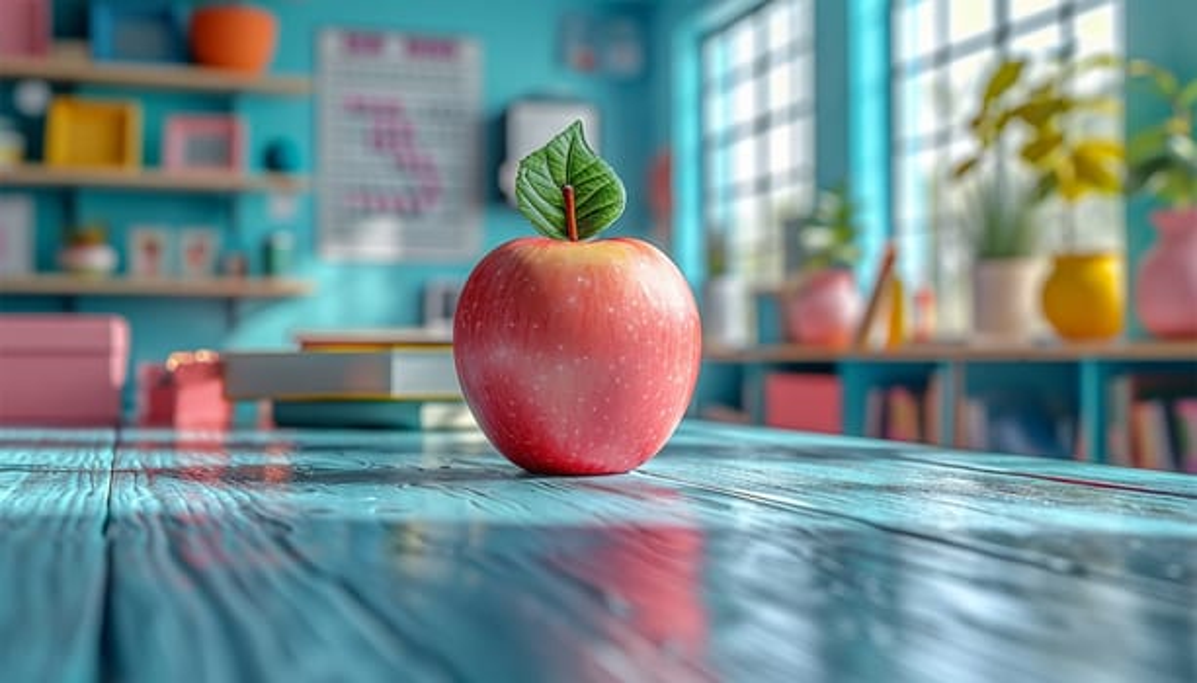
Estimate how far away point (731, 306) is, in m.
5.258
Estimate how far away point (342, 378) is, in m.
1.229
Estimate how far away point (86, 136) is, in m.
5.309
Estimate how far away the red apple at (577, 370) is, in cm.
76.8
